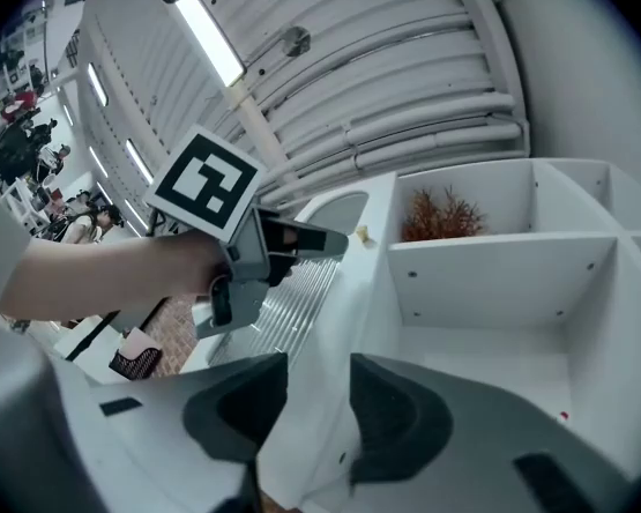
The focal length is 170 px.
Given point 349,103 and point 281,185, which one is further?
point 281,185

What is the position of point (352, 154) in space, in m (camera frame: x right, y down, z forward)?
(0.213, -0.671, 1.053)

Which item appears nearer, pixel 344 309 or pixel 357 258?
pixel 344 309

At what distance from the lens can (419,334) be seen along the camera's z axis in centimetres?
34.9

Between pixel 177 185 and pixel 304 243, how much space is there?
4.46 inches

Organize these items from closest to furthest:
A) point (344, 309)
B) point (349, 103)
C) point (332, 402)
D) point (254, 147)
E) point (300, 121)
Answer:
1. point (332, 402)
2. point (344, 309)
3. point (349, 103)
4. point (300, 121)
5. point (254, 147)

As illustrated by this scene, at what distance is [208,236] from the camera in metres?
0.13

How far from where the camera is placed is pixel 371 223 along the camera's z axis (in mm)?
313

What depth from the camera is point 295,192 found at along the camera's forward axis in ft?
4.64

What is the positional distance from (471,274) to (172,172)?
1.195 feet

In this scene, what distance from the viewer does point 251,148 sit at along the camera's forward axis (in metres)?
1.67

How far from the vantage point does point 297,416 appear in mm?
123

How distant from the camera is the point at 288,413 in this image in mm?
128

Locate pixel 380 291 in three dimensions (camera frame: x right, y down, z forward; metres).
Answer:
(0.083, 0.048, 0.230)

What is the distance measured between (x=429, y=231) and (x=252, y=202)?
1.240ft

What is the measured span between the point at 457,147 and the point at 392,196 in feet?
2.85

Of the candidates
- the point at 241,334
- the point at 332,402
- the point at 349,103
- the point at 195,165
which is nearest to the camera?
the point at 195,165

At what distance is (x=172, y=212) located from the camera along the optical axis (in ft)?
0.29

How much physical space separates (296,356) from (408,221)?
42.4cm

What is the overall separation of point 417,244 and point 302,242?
0.18 metres

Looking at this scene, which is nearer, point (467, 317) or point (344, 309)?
point (344, 309)

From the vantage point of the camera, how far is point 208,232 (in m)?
0.10

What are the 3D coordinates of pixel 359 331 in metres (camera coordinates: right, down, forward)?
(0.042, 0.078, 0.172)
